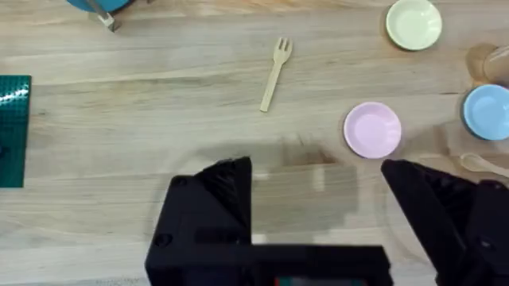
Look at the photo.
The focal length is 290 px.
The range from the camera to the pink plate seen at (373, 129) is 40.5cm.
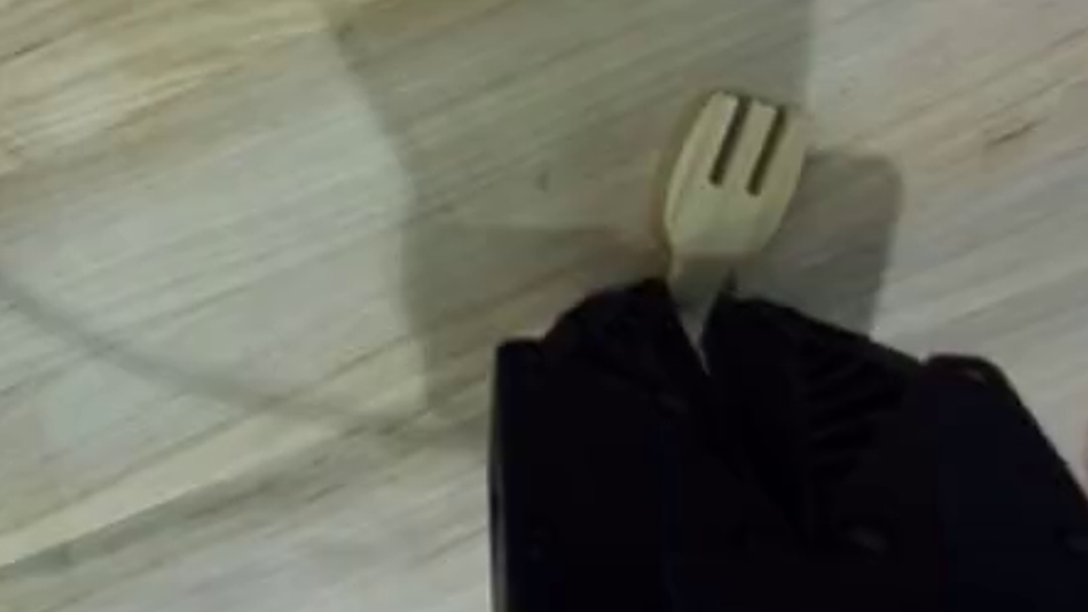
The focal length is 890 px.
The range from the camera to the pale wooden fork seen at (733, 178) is 20.1cm.
